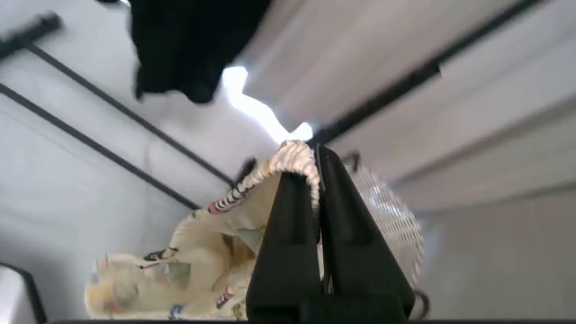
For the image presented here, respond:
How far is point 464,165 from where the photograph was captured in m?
1.031

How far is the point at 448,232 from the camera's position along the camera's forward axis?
1.348 meters

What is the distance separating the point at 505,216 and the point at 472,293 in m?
0.352

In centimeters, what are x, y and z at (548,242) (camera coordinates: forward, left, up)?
(104.5, -95.0, -29.8)

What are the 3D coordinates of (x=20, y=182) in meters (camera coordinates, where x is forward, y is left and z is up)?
(0.672, 0.627, -0.051)

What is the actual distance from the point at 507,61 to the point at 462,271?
0.879 m

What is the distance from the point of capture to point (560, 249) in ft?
3.313

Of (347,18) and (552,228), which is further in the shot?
(552,228)

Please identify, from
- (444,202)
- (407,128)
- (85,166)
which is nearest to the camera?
(85,166)

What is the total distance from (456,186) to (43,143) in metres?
1.389

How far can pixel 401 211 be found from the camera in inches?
31.17

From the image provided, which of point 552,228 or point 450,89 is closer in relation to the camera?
point 450,89

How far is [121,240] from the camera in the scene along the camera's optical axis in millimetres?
749

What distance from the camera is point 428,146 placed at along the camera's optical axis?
982mm

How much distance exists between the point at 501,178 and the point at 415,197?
335 mm

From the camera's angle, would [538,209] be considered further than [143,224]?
Yes

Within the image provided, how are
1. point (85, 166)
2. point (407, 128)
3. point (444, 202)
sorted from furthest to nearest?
1. point (444, 202)
2. point (407, 128)
3. point (85, 166)

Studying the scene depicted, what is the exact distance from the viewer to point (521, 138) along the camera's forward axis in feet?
2.839

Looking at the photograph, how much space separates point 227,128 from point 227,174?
0.171m

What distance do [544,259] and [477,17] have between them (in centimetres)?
90.1

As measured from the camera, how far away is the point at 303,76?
0.968 metres

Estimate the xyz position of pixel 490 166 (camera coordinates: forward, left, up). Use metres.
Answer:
(1.017, -0.714, -0.018)

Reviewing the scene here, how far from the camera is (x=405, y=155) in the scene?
1.047m
